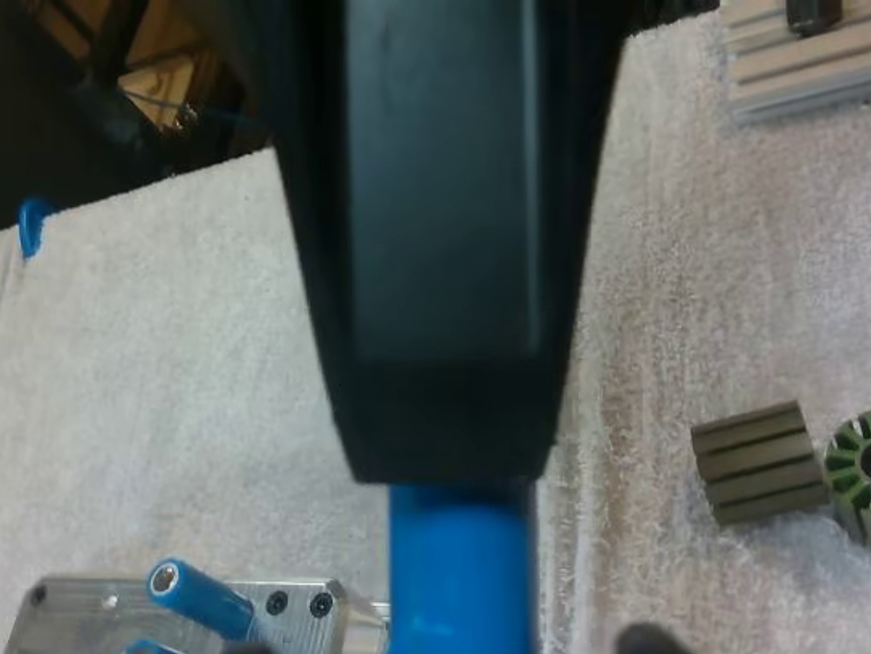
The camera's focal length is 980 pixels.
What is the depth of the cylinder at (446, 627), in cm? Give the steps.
True size ≈ 1.7 cm
Edge pixels: (391, 627), (535, 627)
Apparent size = 535 - 391 = 144 px
Distance from the camera = focal length × true size / apparent size = 980 × 1.7 / 144 = 11.6 cm
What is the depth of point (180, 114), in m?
1.978
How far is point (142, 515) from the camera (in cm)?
55.0
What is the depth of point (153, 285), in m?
0.648
